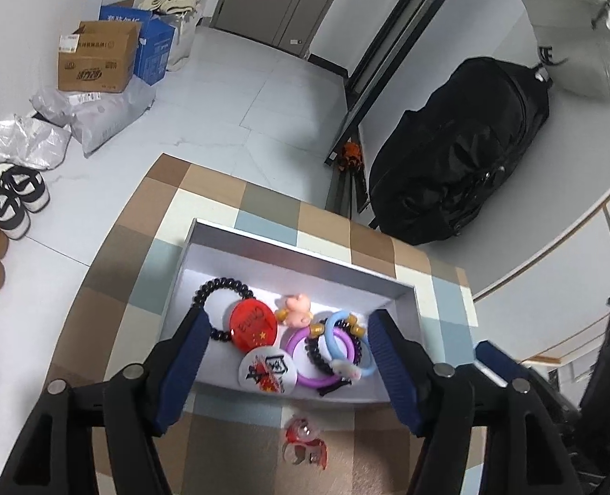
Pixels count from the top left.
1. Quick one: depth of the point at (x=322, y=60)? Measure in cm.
200.3 centimeters from the camera.
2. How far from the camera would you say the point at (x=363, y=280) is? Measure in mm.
The point at (x=363, y=280) sits about 220 millimeters away.
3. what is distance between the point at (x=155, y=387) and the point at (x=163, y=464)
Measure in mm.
It's about 129 millimeters.
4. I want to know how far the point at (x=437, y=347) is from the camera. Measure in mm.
It's 285 millimeters away.
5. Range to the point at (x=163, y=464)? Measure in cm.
That's 12.5 centimeters.
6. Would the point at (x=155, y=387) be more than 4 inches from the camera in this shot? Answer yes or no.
no
